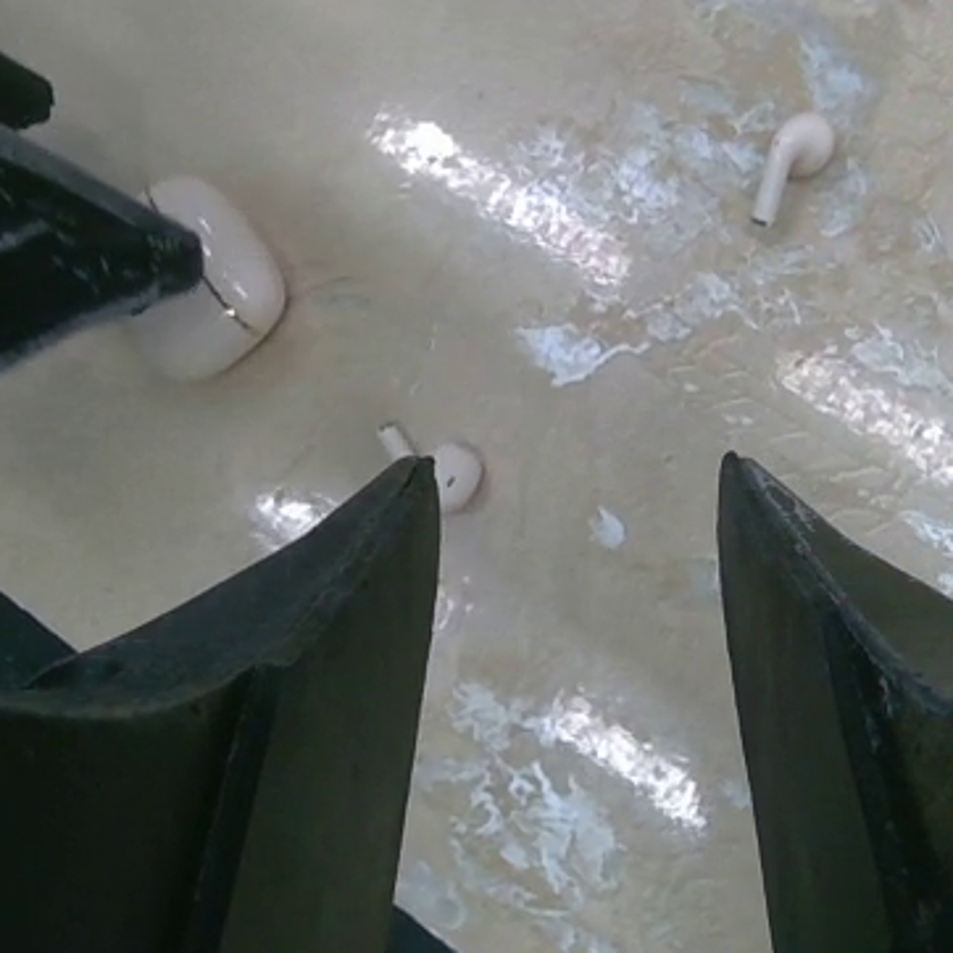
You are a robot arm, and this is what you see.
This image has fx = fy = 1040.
Please check if the fingers are aligned to the white earbud at (806,143) within 3.8 centimetres. Write 1 for yes and 0 for no. 0
what's the forward distance to the white earbud at (806,143) from the fingertips along the approach axis 12.4 centimetres
